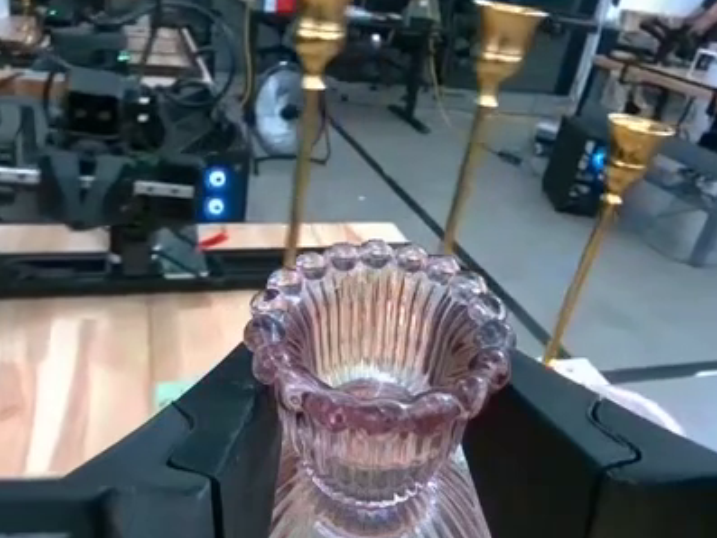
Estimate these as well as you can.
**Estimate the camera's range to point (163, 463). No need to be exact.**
6 cm.

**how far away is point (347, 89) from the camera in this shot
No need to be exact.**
523 cm.

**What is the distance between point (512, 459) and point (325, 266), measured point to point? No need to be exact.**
4 cm.

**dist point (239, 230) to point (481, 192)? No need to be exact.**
297 cm.

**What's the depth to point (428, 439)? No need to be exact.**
8 cm.

